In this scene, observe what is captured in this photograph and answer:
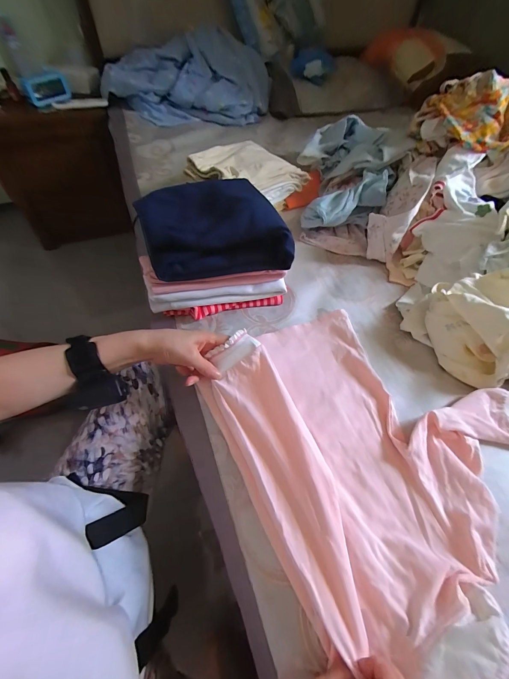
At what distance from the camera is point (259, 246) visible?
45.8cm

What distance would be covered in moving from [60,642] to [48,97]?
144.3 centimetres

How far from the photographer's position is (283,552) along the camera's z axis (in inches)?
12.53

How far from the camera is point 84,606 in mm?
241

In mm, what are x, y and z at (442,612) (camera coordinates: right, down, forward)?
(191, 277, 289)

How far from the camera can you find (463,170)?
532mm

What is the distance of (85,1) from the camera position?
916mm

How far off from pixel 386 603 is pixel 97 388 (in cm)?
41.4

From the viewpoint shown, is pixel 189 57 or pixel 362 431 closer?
pixel 362 431

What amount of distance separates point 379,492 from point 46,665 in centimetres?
35.3

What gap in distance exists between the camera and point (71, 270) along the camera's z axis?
4.757 feet

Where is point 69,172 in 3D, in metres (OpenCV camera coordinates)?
(-0.711, -0.641, 1.093)

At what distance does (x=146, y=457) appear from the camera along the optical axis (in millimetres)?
490

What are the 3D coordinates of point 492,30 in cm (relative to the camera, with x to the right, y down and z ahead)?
(90.2, -116.9, 107.9)

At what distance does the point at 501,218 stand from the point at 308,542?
2.005ft

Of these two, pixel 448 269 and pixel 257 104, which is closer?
pixel 448 269

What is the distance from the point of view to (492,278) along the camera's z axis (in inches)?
18.37

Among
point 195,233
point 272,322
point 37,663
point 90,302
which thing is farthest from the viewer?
point 90,302

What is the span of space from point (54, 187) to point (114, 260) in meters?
0.40

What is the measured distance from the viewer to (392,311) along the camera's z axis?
1.807ft

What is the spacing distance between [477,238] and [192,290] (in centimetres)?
53.7

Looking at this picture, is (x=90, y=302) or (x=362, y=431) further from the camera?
(x=90, y=302)

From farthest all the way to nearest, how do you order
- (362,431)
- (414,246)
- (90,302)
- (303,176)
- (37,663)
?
(90,302), (303,176), (414,246), (362,431), (37,663)
